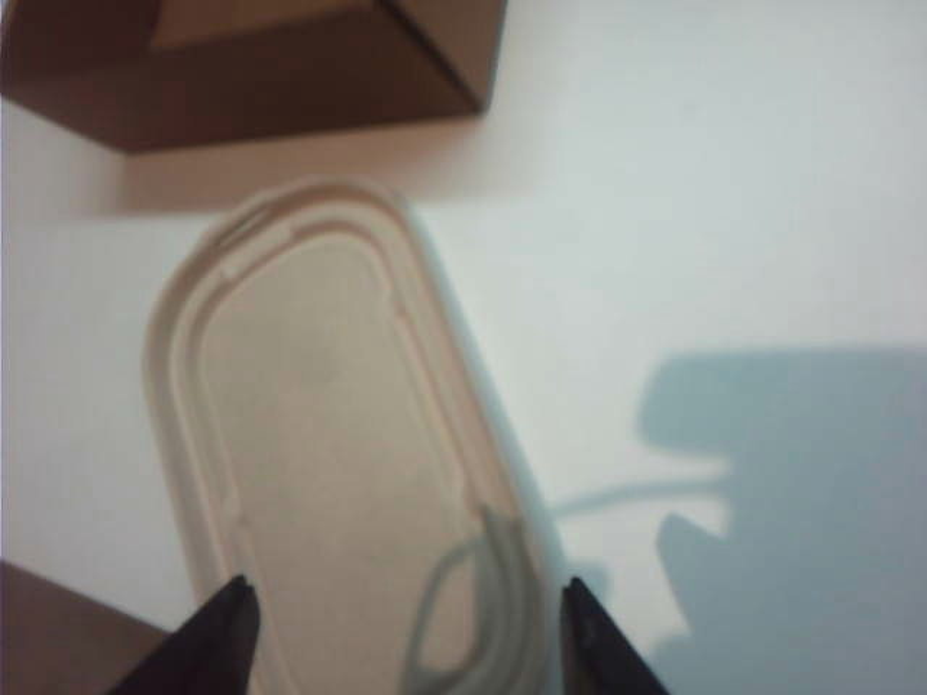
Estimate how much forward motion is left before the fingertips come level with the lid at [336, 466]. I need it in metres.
0.102 m.
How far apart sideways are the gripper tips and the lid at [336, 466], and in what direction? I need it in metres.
Probably 0.038 m left.
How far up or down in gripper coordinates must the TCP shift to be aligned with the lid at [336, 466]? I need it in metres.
Shift 0.067 m down.
